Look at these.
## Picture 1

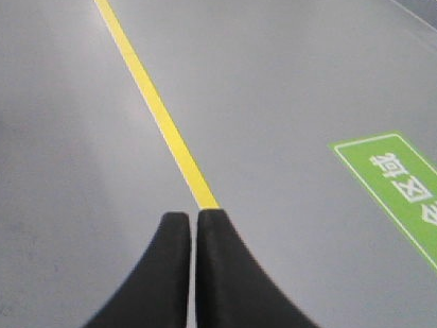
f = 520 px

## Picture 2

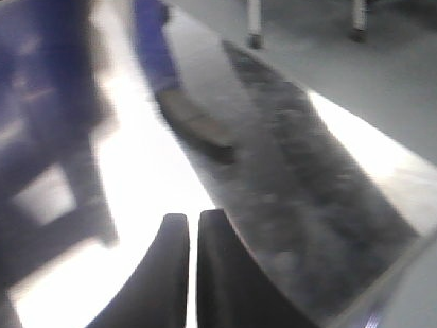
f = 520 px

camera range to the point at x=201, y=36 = 0.67m
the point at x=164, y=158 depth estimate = 0.48m
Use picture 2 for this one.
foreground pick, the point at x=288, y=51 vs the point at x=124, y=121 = the point at x=124, y=121
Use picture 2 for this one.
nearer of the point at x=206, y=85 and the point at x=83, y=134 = the point at x=83, y=134
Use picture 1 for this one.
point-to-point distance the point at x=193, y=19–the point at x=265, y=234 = 1.18m
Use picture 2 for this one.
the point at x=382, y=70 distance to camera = 2.19m
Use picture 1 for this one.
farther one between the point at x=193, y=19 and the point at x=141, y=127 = the point at x=193, y=19
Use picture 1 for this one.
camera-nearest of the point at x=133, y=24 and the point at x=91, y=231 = the point at x=91, y=231
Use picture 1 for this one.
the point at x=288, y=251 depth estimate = 1.37m
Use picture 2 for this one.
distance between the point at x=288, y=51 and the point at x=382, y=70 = 0.39m
